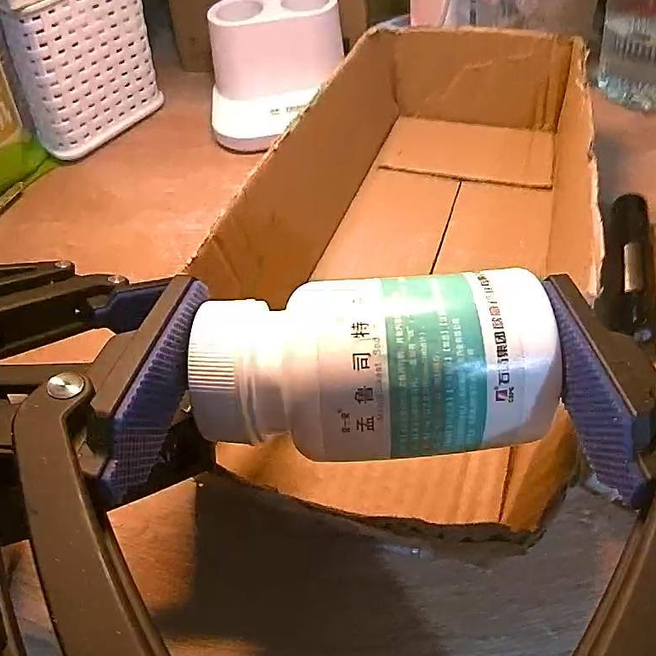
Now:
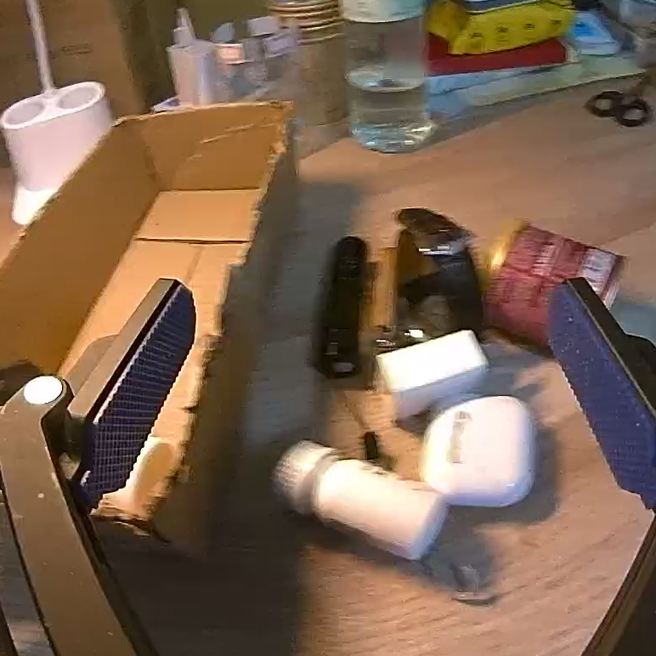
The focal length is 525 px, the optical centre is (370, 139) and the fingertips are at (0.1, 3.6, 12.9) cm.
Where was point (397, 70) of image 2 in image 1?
out of view
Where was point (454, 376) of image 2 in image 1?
out of view
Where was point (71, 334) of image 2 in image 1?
[305, 274]
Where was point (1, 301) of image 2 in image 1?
[242, 228]
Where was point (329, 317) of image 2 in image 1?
[627, 278]
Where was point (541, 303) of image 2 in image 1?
out of view
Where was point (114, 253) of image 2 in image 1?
[354, 181]
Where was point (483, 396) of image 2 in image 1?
out of view
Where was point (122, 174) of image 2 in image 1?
[371, 91]
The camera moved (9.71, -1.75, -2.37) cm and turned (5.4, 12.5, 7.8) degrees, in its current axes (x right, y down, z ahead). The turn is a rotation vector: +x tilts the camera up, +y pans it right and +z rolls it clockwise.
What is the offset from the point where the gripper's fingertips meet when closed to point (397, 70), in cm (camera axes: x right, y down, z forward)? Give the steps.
Match in image 1: out of view, so can't triangulate
Depth ≈ 37.7 cm
Right of the camera = (x - centre x) × depth / focal length = (397 - 370) × 37.7 / 525 = 1.9 cm
Down from the camera = (y - centre y) × depth / focal length = (70 - 139) × 37.7 / 525 = -5.0 cm
From the fingertips = (right, down, depth) - fingertips = (1.9, -5.0, 37.7) - (0.1, 3.6, 12.9) = (1.8, -8.6, 24.8) cm
Between the fingers? no
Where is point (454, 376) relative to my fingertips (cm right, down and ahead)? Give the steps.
Match in image 1: out of view, so can't triangulate
Depth ≈ 19.8 cm
Right of the camera ≈ 3.4 cm
Down from the camera ≈ 9.7 cm
From the fingertips = (right, down, depth) - fingertips = (3.4, 9.7, 19.8) - (0.1, 3.6, 12.9) = (3.3, 6.1, 6.9) cm
Between the fingers? no
